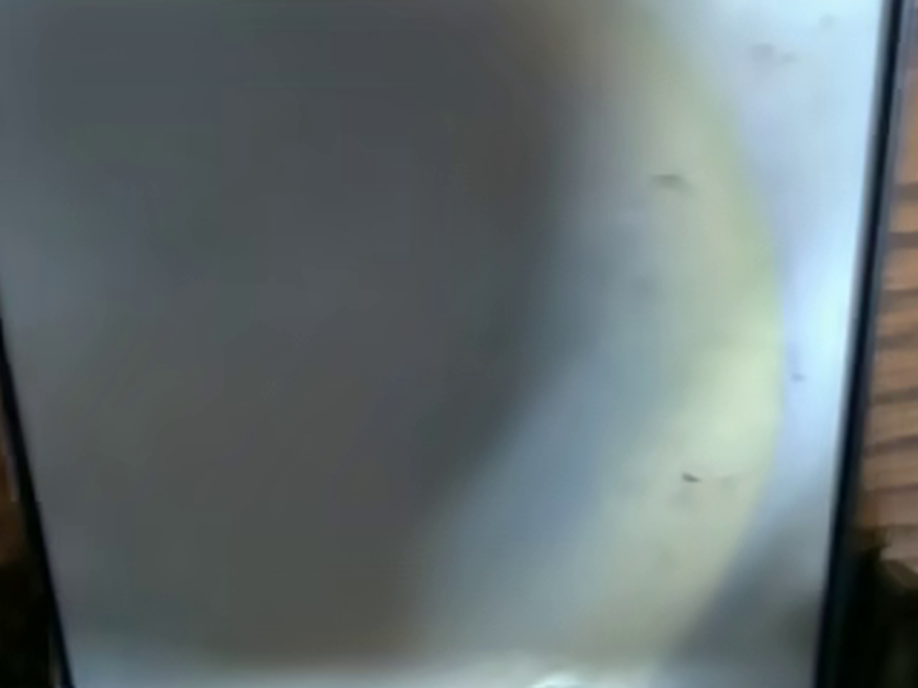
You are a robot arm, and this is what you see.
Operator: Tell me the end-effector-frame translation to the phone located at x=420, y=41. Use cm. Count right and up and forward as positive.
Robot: (+0.1, +5.8, +0.1)
